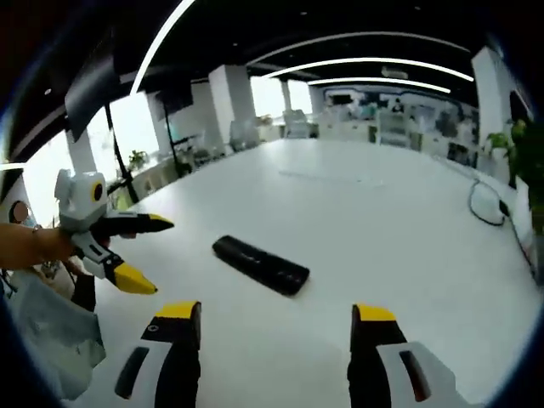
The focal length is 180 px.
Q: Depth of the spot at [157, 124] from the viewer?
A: Somewhere near 2459 millimeters.
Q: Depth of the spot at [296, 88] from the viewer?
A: Somewhere near 4128 millimeters.
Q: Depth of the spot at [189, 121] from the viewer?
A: Somewhere near 2842 millimeters.
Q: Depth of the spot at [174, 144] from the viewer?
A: Somewhere near 1564 millimeters.
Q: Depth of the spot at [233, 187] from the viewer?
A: Somewhere near 497 millimeters.
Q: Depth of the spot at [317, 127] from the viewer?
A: Somewhere near 2336 millimeters.
